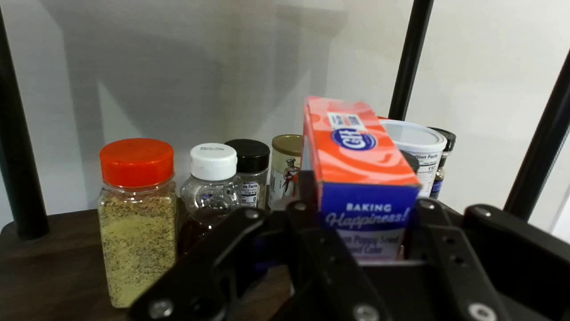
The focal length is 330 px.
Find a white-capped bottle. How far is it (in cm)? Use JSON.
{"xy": [214, 187], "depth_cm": 27.3}
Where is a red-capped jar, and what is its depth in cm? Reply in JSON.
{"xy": [136, 223], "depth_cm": 25.8}
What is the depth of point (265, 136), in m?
0.64
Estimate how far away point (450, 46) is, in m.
0.75
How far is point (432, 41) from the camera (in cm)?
72.6
